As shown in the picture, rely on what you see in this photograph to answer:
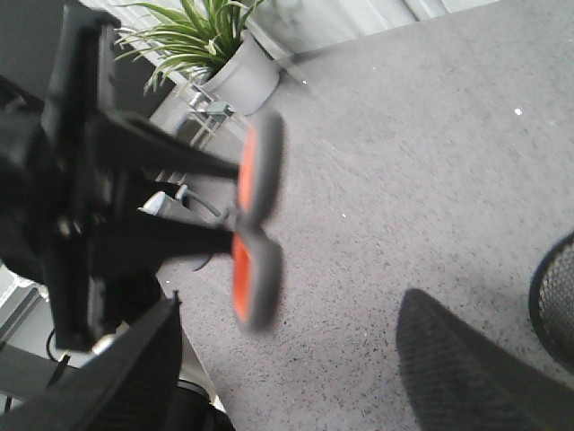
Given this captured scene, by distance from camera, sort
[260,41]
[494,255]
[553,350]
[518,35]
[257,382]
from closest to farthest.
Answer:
[553,350] → [494,255] → [257,382] → [518,35] → [260,41]

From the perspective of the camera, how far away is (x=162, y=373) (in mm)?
96

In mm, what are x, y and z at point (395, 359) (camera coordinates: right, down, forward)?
(90, 131, 379)

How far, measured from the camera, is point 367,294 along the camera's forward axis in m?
0.45

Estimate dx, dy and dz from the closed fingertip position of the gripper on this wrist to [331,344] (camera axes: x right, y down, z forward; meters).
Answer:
(0.040, 0.107, 0.326)

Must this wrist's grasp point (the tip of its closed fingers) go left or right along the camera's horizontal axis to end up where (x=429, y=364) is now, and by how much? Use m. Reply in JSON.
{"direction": "right", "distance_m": 0.029}

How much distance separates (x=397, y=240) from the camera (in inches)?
18.31

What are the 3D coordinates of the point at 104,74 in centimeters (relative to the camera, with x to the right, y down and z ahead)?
(-8.5, -6.1, 20.3)

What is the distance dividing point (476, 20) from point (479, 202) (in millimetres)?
345

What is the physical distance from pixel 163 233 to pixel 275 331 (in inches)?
12.77

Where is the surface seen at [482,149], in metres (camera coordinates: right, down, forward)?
(0.200, -0.059, 0.461)

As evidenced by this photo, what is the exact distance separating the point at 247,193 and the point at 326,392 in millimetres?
290

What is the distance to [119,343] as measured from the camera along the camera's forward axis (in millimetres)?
88

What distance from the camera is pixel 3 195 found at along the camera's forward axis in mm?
192

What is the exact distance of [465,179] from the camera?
1.482ft

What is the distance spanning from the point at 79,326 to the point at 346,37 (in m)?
0.87

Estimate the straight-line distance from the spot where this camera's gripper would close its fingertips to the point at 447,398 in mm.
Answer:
44

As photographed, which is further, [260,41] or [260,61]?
[260,41]

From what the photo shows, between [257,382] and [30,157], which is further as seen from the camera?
[257,382]

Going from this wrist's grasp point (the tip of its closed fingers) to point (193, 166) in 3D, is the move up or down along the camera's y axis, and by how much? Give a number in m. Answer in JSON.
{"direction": "up", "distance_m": 0.053}

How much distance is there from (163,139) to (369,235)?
326 millimetres

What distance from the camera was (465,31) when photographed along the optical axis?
2.077ft

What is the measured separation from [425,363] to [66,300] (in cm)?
18.2

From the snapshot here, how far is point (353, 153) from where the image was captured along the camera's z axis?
0.65 m

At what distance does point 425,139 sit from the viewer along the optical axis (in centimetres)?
54.1

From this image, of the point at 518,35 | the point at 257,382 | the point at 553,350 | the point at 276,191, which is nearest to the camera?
the point at 276,191

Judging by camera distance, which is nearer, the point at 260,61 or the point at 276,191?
the point at 276,191
